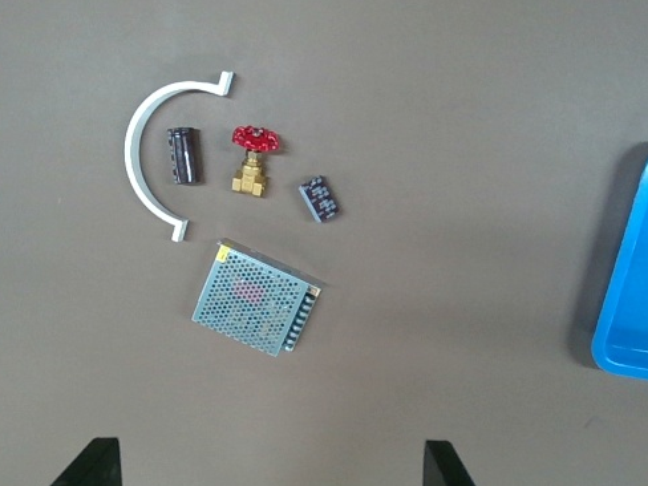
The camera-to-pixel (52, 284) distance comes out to 24.9 inches.
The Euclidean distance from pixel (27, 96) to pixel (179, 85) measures 7.5 inches.
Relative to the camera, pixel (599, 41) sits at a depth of 22.2 inches.
